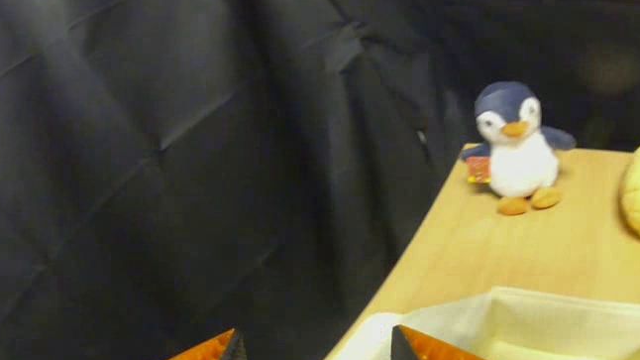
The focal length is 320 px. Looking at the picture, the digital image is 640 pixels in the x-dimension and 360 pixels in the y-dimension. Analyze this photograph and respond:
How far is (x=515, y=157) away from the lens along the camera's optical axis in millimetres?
431

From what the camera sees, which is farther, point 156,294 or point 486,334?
point 156,294

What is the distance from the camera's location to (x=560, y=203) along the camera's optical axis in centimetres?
42.8

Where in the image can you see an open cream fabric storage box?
[587, 327]

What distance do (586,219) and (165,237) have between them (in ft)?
2.55

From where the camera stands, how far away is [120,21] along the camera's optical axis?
19.72 inches

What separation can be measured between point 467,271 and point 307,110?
561mm

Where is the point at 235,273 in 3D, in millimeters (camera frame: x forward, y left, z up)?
(719, 200, -250)

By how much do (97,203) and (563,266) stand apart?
80.4 centimetres

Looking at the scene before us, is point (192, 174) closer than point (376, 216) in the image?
Yes

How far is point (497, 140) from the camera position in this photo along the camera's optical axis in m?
0.44

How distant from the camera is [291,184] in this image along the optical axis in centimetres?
79.3

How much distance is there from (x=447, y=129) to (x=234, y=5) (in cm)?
65.7

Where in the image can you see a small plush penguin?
[518, 147]

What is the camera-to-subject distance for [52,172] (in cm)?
46.4

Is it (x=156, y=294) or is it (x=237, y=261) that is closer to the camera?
(x=156, y=294)

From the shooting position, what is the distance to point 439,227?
0.55m

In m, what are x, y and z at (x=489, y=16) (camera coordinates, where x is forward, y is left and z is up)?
(0.529, -0.353, 0.398)

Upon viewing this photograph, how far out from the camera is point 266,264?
77.0cm
